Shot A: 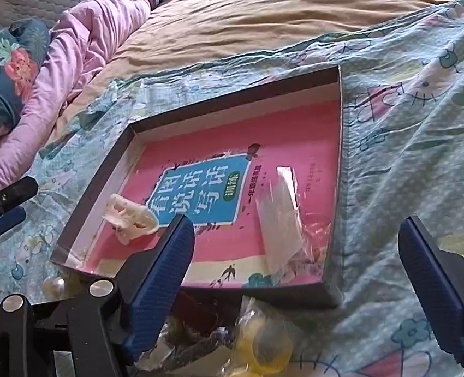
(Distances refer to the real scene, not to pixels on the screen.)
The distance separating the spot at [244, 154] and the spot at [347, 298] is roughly 19 cm.
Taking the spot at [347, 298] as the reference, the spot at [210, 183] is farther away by 13 cm.
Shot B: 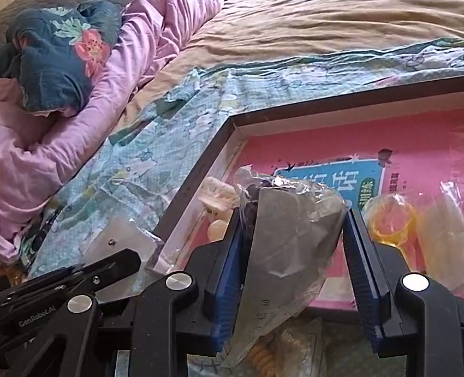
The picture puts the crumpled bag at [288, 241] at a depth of 11 cm.
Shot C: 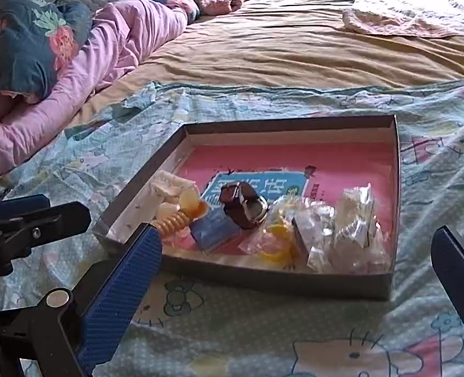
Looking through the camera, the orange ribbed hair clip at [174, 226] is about 32 cm away.
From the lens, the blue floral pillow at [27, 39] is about 59 cm away.
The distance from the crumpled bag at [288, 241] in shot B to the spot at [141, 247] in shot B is 16 cm.
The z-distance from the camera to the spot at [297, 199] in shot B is 10 cm.
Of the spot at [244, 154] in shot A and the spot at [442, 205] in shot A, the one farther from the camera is the spot at [244, 154] in shot A.
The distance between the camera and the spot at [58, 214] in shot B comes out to 61 cm.
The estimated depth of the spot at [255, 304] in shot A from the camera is 19 cm.
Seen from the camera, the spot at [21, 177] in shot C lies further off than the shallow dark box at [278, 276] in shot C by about 35 cm.
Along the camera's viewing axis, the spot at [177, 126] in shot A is 43 cm out.
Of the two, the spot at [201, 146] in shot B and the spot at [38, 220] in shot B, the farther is the spot at [38, 220] in shot B.
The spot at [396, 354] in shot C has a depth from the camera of 19 cm.
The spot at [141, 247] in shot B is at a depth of 24 cm.
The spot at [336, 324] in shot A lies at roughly 19 cm from the camera.
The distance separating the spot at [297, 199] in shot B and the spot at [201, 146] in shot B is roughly 39 cm.
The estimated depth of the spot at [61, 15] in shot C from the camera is 73 cm.
